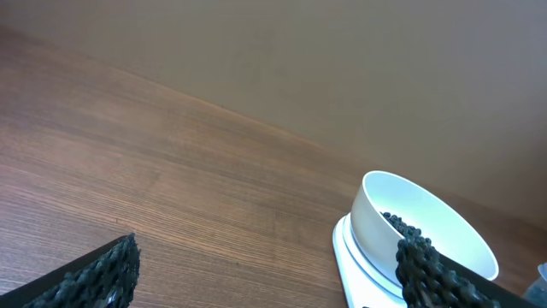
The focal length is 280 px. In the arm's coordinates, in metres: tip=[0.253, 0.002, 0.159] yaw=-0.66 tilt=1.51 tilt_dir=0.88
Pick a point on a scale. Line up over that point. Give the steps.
Scale: at (373, 292)
Where the gripper would land: below the picture
Gap right in the picture ≈ 0.179 m
Gap up in the picture ≈ 0.122 m
Picture right, in the arm's axes = (cos(yaw), sin(yaw)) = (cos(-0.66), sin(-0.66)) = (0.790, -0.613)
Picture up, in the arm's axes = (-sin(yaw), cos(yaw)) = (0.613, 0.790)
Move = gap right · picture right + gap up · picture up = 0.179 · (0.790, -0.613) + 0.122 · (0.613, 0.790) = (0.216, -0.013) m
Goal = tip + move = (0.253, 0.002) + (0.216, -0.013) = (0.469, -0.011) m
Length of the move = √(0.216² + (-0.013)²) = 0.216 m
Already lined up (within 0.02 m)? 0.216 ≥ 0.02, so no
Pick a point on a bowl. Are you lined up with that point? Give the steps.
Bowl: at (388, 193)
Where the gripper would land: below the picture
Gap right in the picture ≈ 0.218 m
Gap up in the picture ≈ 0.253 m
Picture right, in the arm's axes = (cos(yaw), sin(yaw)) = (cos(-0.66), sin(-0.66)) = (0.790, -0.613)
Picture up, in the arm's axes = (-sin(yaw), cos(yaw)) = (0.613, 0.790)
Move = gap right · picture right + gap up · picture up = 0.218 · (0.790, -0.613) + 0.253 · (0.613, 0.790) = (0.327, 0.066) m
Goal = tip + move = (0.253, 0.002) + (0.327, 0.066) = (0.580, 0.068) m
Length of the move = √(0.327² + 0.066²) = 0.334 m
Lined up (within 0.02 m)? 0.334 ≥ 0.02, so no
